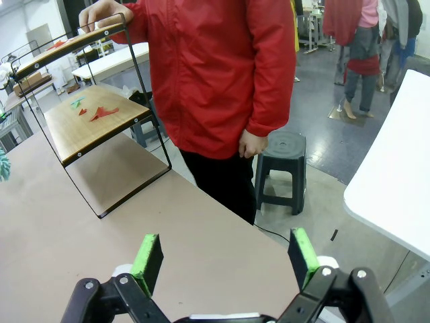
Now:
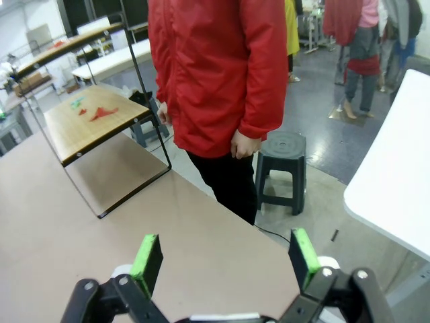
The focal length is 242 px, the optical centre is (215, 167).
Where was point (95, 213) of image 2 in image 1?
[95, 213]
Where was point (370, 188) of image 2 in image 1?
[370, 188]
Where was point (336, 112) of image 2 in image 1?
[336, 112]
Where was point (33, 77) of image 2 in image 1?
[33, 77]
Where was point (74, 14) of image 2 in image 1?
[75, 14]
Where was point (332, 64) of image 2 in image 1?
[332, 64]
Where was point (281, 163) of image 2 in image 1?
[281, 163]
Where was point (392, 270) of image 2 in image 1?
[391, 270]
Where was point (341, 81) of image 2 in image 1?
[341, 81]
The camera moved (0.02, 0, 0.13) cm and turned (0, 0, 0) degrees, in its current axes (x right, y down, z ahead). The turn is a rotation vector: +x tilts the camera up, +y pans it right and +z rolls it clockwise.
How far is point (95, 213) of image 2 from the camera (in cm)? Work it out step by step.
In image 1: (95, 213)
Lens distortion: too large to triangulate
Depth by eye ≈ 48.4 cm
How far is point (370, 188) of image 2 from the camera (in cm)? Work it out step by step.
In image 1: (370, 188)
Lens distortion: too large to triangulate
Depth by eye ≈ 42.9 cm
